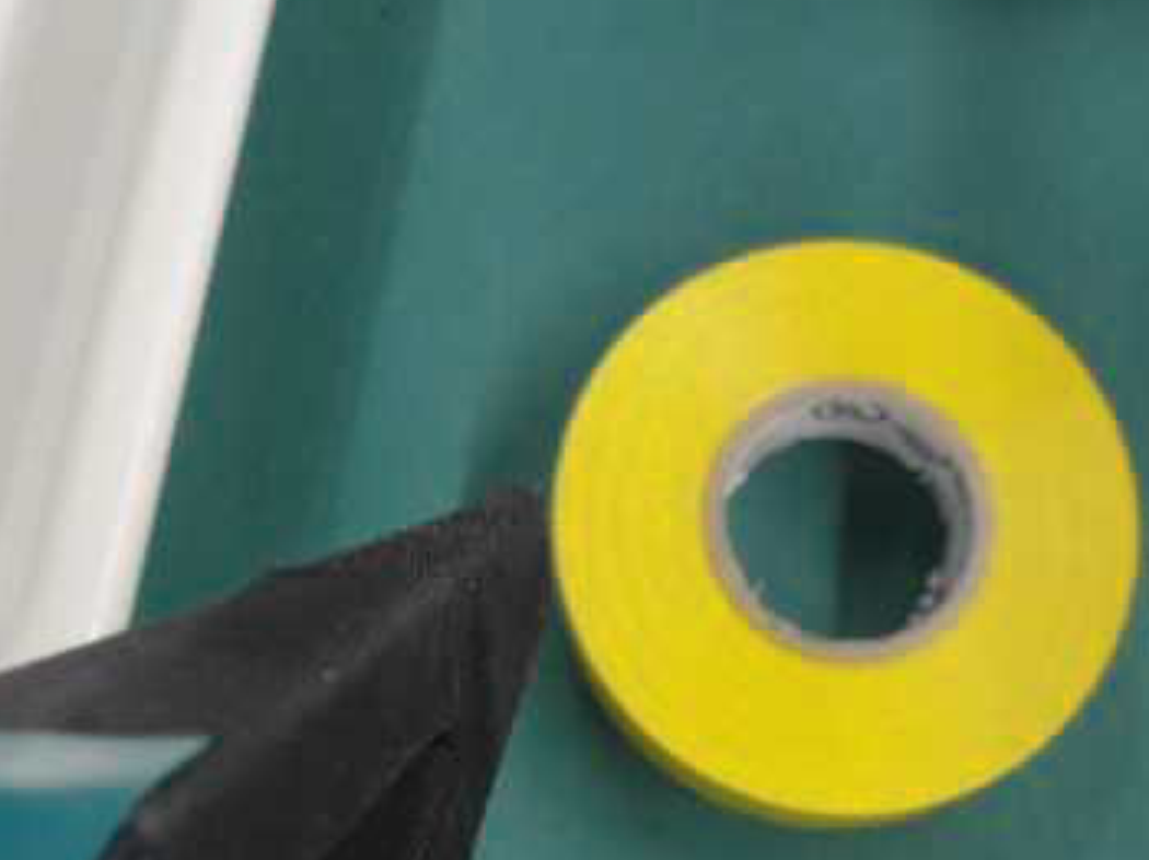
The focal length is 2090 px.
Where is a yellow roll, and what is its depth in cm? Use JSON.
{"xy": [871, 343], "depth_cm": 26.8}
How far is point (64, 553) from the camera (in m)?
0.222
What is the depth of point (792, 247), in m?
0.269
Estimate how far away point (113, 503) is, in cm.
22.5
